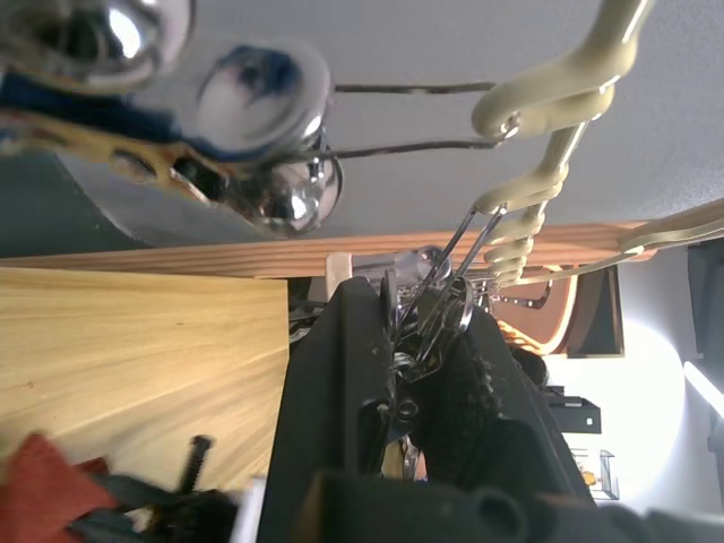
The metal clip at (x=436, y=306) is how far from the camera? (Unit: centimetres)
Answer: Roughly 7.9 cm
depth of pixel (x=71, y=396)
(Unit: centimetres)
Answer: Roughly 30.2 cm
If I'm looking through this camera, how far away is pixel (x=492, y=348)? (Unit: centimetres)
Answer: Roughly 7.1 cm
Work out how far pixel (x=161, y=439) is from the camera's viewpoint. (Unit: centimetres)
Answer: Roughly 37.7 cm
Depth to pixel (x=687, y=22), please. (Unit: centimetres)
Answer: Roughly 31.2 cm
